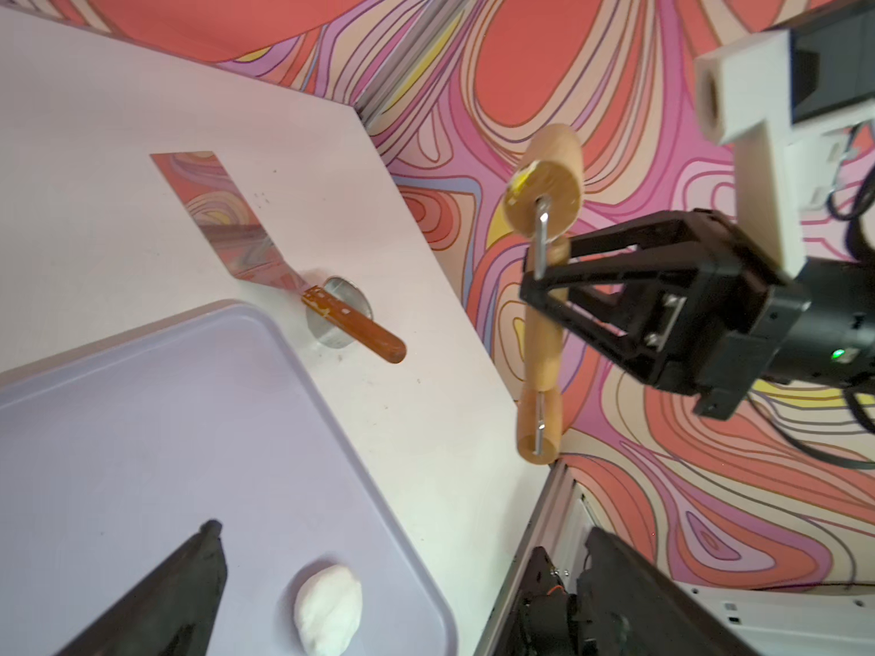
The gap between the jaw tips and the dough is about 24.5 cm.
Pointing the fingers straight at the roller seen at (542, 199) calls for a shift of 5.7 cm right and 6.5 cm up.
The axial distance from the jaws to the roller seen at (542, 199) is 9.8 cm.
